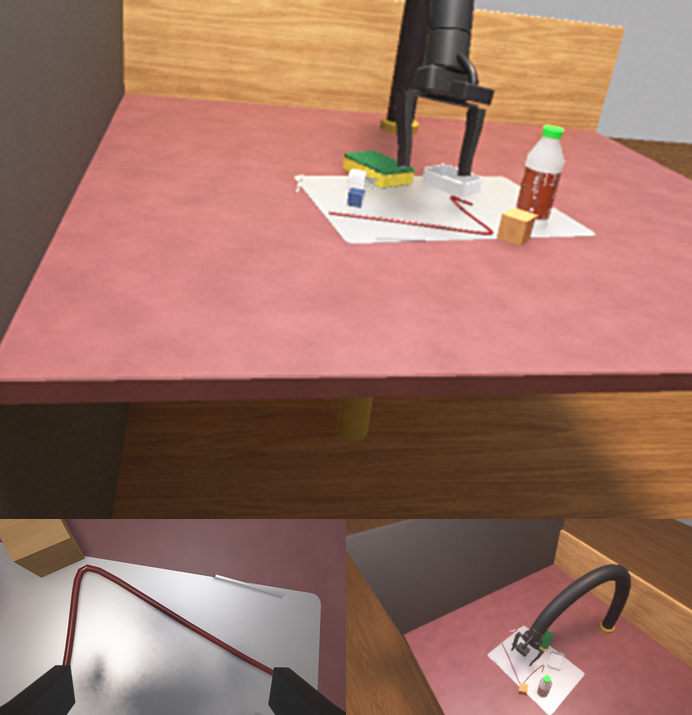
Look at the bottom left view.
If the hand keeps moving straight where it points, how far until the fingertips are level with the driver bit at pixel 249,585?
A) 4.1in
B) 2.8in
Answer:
A
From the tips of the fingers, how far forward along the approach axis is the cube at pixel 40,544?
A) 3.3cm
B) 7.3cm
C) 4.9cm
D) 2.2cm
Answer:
C
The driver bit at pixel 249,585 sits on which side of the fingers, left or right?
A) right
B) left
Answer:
A
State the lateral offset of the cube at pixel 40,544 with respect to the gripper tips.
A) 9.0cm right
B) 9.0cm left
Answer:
B
